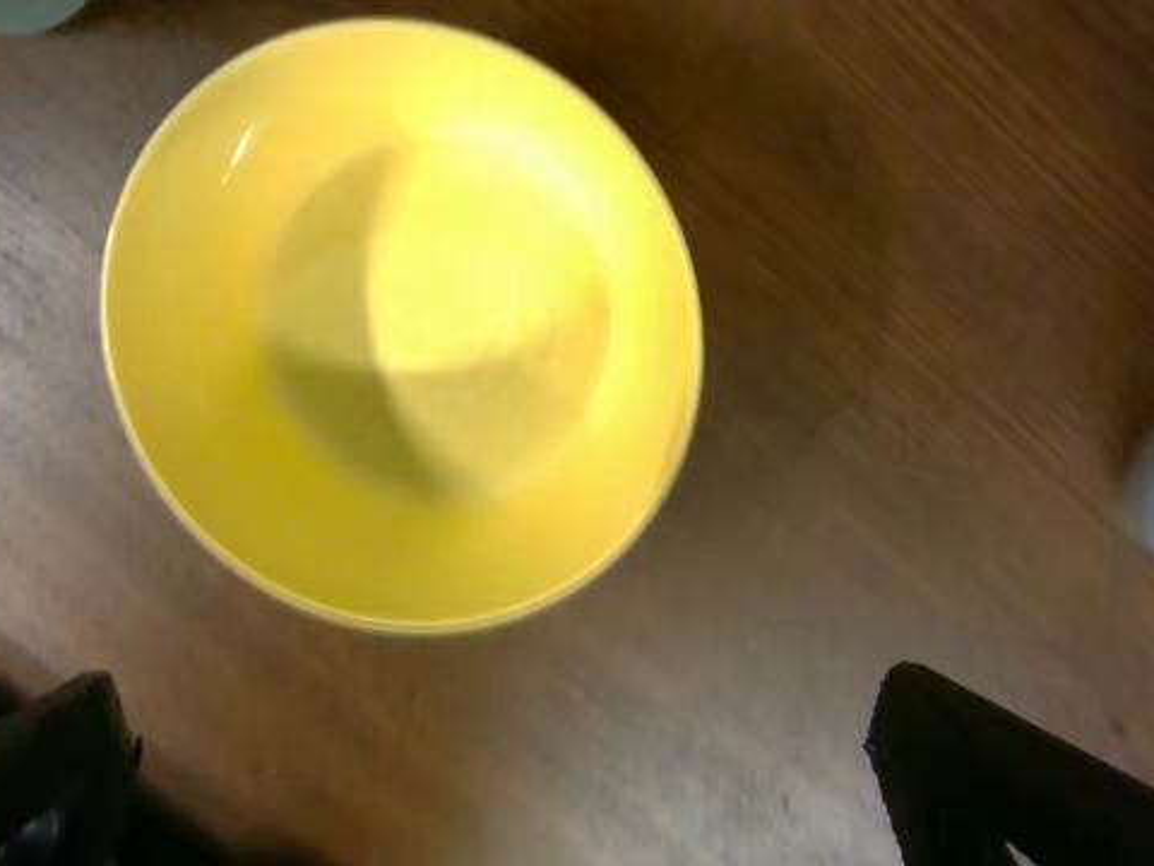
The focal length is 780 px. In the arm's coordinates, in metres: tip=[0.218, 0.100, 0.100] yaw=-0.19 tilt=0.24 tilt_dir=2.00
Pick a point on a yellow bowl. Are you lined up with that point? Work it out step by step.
Yellow bowl: pixel (402, 304)
Spot straight below the gripper: (565, 468)
Gap right in the image: about -0.042 m
Gap up in the image: about 0.038 m
Image right, in the arm's axes = (cos(yaw), sin(yaw)) = (cos(-0.19), sin(-0.19)) = (0.982, -0.189)
Image up, in the arm's axes = (-sin(yaw), cos(yaw)) = (0.189, 0.982)
Move = gap right * image right + gap up * image up = -0.042 * (0.982, -0.189) + 0.038 * (0.189, 0.982) = (-0.034, 0.045) m
Goal = tip + move = (0.218, 0.100) + (-0.034, 0.045) = (0.184, 0.145) m
Distance to move = sqrt((-0.034)^2 + 0.045^2) = 0.056 m
Lined up (within 0.02 m)? 0.056 >= 0.02, so no
